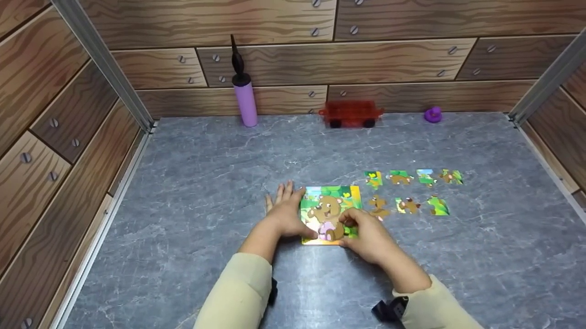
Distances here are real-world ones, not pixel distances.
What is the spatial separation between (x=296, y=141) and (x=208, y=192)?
0.942ft

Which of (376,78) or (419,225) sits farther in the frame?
(376,78)

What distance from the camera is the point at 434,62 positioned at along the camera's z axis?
661 millimetres

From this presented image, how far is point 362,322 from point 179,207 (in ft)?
1.567

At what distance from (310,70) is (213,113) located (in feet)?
1.125

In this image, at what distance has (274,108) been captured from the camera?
79.6 cm

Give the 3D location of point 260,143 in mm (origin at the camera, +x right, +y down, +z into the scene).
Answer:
(-69, -47, 740)

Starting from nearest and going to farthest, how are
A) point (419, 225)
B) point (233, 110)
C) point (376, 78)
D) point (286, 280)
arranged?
1. point (286, 280)
2. point (419, 225)
3. point (376, 78)
4. point (233, 110)

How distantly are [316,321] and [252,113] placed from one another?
551 millimetres

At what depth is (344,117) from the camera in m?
0.736

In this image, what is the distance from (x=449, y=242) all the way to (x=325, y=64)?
1.712ft

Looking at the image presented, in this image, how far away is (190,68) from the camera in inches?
27.15

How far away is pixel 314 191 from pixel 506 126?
617mm

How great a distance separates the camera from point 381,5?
0.554 meters

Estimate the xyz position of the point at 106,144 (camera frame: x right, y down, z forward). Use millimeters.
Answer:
(-488, -41, 684)

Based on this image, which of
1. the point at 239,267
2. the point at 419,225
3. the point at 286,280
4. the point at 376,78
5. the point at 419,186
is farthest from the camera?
the point at 376,78

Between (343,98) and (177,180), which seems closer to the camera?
(177,180)

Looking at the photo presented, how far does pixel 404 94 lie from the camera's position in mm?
744

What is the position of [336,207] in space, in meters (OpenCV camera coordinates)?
(0.128, 0.117, 0.600)

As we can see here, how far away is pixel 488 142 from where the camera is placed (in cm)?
70.5

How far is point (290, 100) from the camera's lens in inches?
30.33

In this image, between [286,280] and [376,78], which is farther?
[376,78]

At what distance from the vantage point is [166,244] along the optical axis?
0.573m
